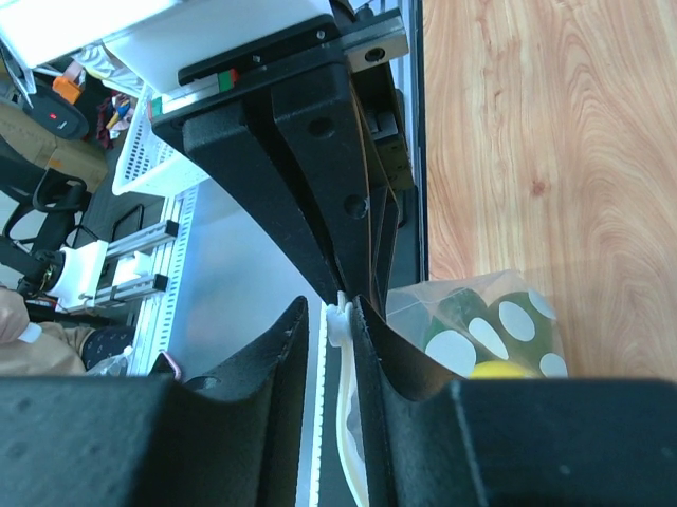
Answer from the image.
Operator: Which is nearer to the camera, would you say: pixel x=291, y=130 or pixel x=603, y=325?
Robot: Going with pixel x=291, y=130.
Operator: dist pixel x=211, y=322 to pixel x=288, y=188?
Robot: 22.1 inches
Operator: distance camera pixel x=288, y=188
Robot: Pixel x=288, y=188 sits about 5.1 inches away.
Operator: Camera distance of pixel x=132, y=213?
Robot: Its depth is about 127.5 inches.
